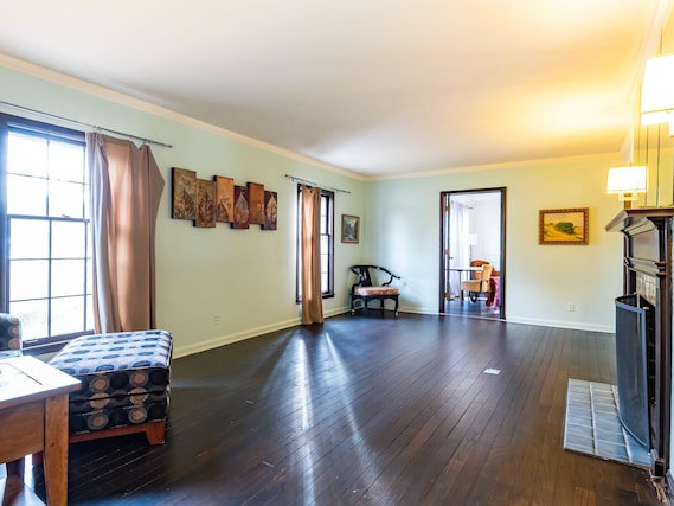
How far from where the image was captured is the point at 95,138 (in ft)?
10.7

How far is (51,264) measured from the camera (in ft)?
10.5

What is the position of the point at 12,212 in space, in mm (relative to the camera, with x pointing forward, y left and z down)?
(2931, 2423, -301)

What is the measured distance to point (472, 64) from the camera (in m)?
2.82

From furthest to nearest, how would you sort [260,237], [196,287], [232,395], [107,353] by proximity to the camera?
[260,237], [196,287], [232,395], [107,353]

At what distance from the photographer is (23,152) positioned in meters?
3.01

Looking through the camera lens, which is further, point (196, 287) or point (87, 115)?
point (196, 287)

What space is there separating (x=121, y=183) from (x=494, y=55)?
319cm

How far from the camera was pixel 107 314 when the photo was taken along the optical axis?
3276mm

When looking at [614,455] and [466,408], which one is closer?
[614,455]

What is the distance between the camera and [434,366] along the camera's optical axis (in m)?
3.72

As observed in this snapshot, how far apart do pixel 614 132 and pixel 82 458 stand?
18.5 ft

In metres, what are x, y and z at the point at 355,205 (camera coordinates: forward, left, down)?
(7.08, -0.35, -0.87)

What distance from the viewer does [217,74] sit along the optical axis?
3.04 m

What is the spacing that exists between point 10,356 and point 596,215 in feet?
21.5

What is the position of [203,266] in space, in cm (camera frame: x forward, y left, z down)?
(428, 147, 14)

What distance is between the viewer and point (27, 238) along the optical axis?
304cm

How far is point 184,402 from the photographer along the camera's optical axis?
9.38 ft

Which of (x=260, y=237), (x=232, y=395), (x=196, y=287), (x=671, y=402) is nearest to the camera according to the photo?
(x=671, y=402)

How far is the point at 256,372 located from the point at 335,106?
2586 millimetres

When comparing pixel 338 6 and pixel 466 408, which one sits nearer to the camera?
pixel 338 6

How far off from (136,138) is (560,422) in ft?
13.6

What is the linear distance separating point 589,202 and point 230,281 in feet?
16.7
